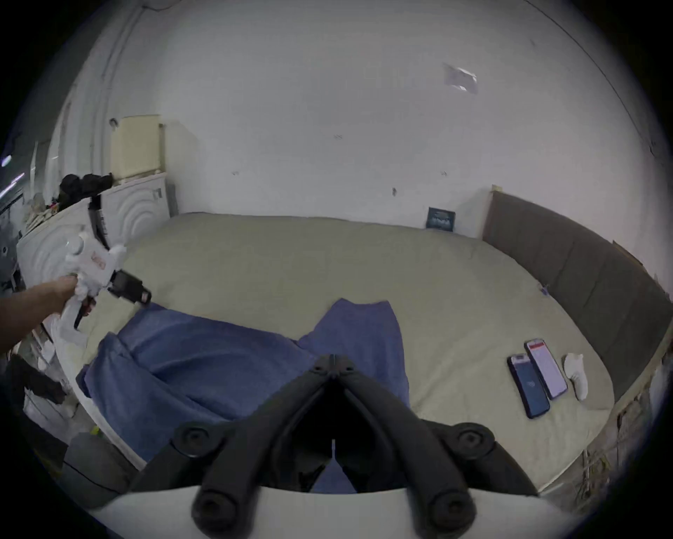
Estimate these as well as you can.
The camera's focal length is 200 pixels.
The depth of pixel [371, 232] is 35.1 inches.
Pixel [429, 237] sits 35.2 inches from the camera.
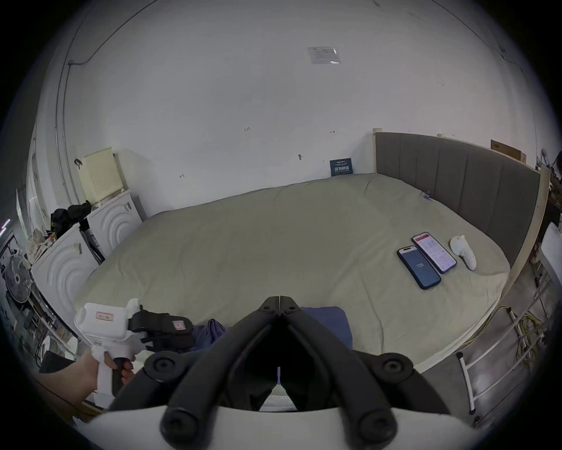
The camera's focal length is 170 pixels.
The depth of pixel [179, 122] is 38.7 inches.
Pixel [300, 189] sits 41.0 inches from the camera.
